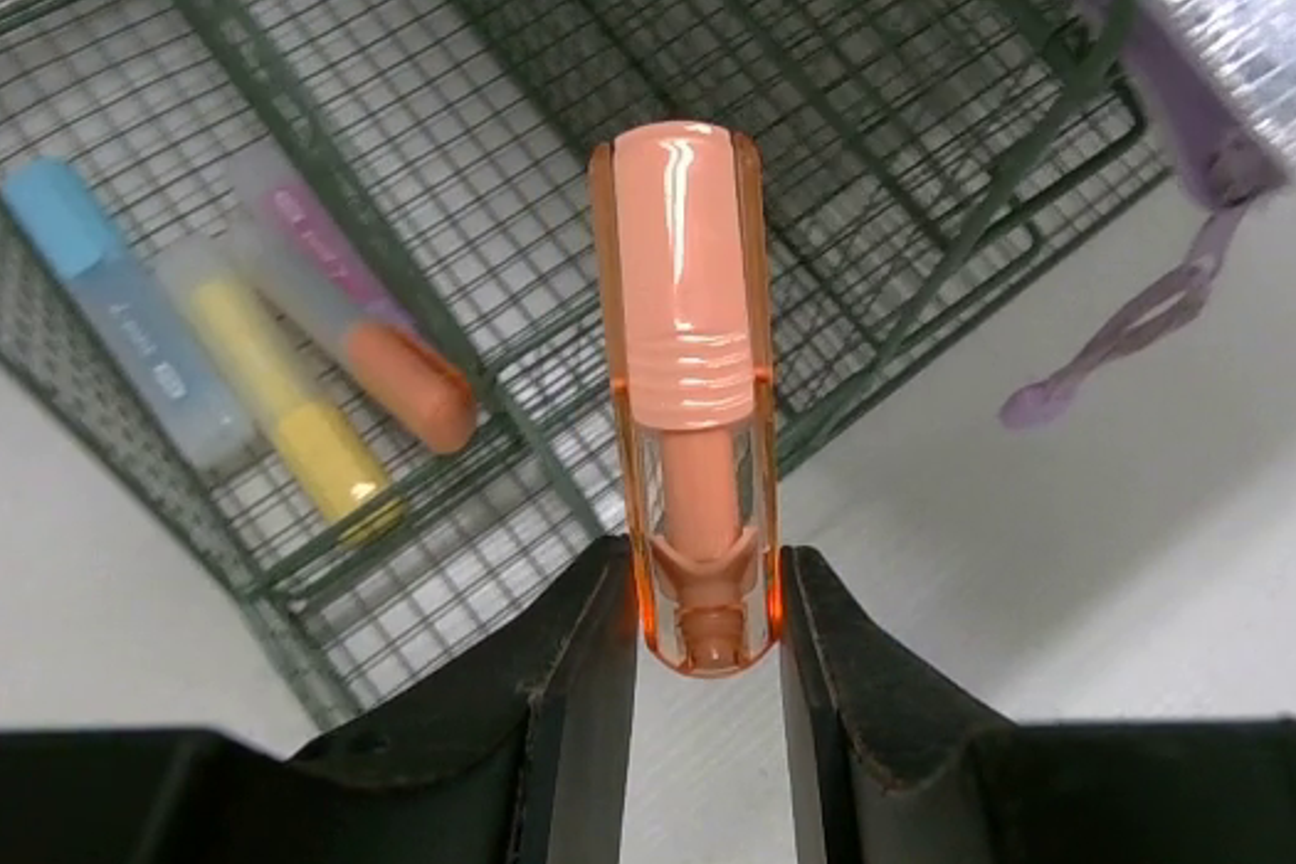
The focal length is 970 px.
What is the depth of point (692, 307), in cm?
14.2
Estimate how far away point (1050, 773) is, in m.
0.033
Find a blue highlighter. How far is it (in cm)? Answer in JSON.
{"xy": [114, 307], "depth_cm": 30.7}
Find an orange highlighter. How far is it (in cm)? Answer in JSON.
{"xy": [677, 344], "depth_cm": 14.1}
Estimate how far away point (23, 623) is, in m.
0.300
